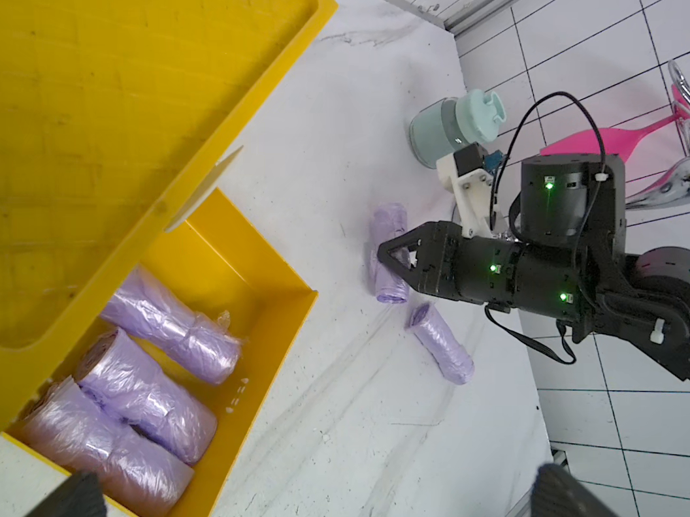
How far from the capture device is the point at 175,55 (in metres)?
0.128

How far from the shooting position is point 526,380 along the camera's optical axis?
2.392 feet

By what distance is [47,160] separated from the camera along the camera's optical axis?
0.098 metres

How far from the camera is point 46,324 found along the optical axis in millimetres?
93

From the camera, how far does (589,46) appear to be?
26.64 inches

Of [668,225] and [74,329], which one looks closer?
[74,329]

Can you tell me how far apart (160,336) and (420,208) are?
0.399 meters

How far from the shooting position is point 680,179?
52.4cm

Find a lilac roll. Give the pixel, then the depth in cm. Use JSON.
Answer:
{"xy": [387, 220], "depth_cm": 54.9}

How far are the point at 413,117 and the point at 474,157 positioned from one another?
0.196 meters

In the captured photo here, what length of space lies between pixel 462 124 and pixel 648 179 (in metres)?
0.276

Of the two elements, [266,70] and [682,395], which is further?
[682,395]

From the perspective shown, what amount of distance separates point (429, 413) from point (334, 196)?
265mm

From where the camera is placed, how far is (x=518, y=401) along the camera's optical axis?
0.699m

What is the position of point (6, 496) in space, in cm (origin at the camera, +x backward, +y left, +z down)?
(-24.5, 19.7, 12.9)

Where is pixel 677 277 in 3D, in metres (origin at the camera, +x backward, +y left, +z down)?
(-0.321, -0.221, 0.011)

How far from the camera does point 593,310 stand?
1.164ft

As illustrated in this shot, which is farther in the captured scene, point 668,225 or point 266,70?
point 668,225
